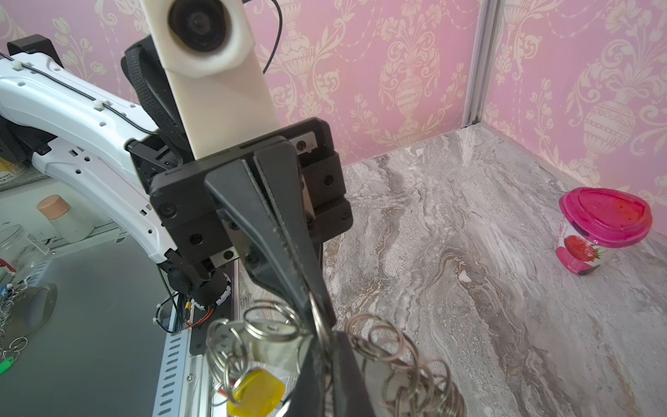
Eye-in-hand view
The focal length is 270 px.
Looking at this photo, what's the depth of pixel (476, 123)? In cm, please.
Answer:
83.1cm
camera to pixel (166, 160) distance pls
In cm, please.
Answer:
24.5cm
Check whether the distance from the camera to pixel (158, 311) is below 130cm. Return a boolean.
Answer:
True
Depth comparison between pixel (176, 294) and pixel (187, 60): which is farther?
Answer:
Pixel (176, 294)
